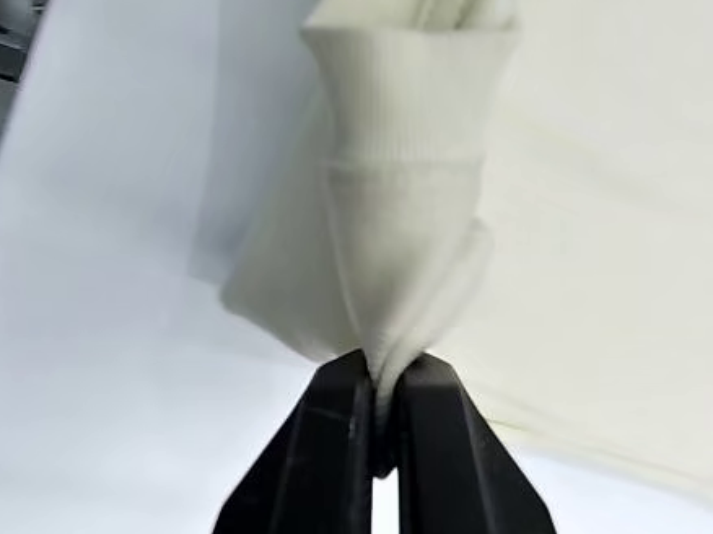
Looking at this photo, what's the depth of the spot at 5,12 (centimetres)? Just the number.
27.3
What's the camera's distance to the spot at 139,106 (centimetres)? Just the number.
19.2
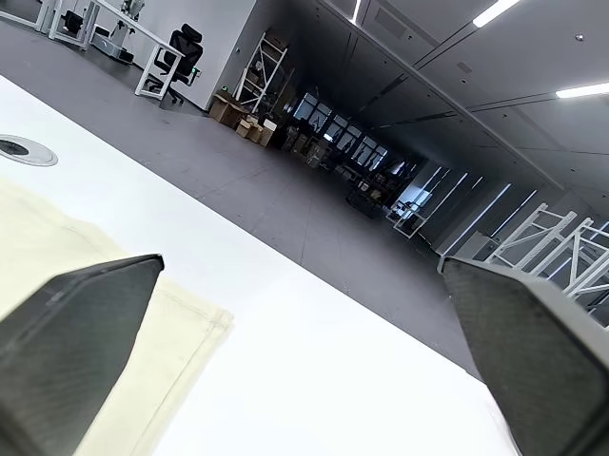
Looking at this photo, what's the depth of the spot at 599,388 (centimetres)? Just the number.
4.3
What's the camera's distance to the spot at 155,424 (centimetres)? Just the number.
17.7
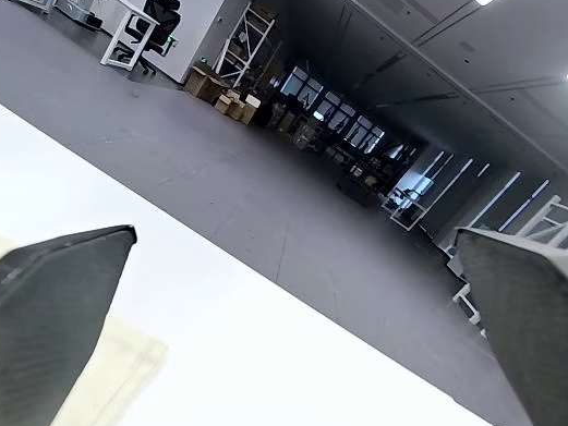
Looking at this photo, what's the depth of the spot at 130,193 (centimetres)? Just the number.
44.2
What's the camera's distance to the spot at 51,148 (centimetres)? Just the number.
42.4
